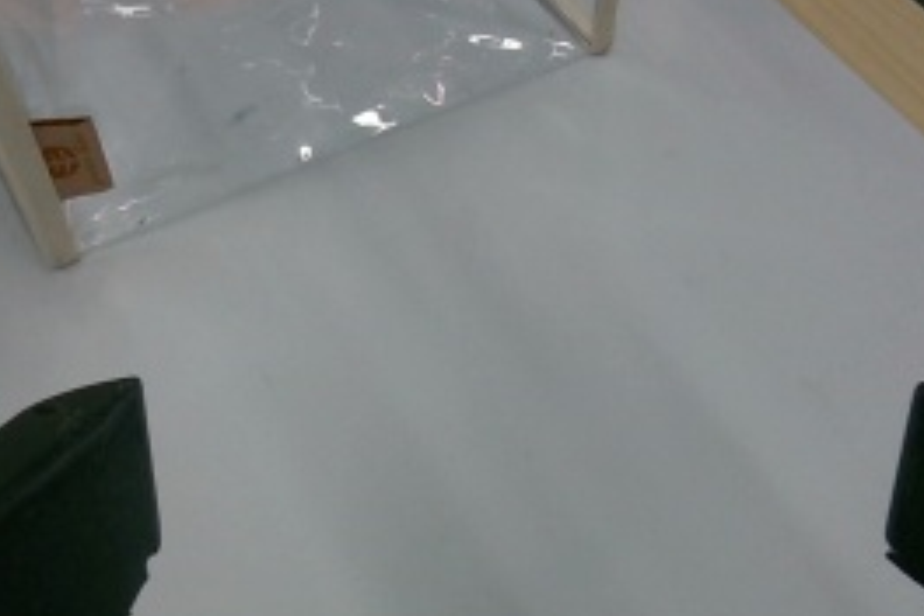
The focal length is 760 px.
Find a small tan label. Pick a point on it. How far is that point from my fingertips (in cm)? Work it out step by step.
Where the fingertips would meet: at (517, 403), depth ≈ 11.2 cm
Small tan label: at (68, 141), depth ≈ 23.6 cm
Ahead = object depth − fingertip depth = 23.6 − 11.2 = 12.4 cm
Right of the fingertips ≈ -13.0 cm
Down from the fingertips ≈ -7.4 cm
Total distance = √(ahead² + right² + down²) = √(12.4² + (-13.0)² + (-7.4)²) = 19.4 cm
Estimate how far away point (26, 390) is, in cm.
25.1
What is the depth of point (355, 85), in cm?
32.2
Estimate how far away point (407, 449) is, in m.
0.252
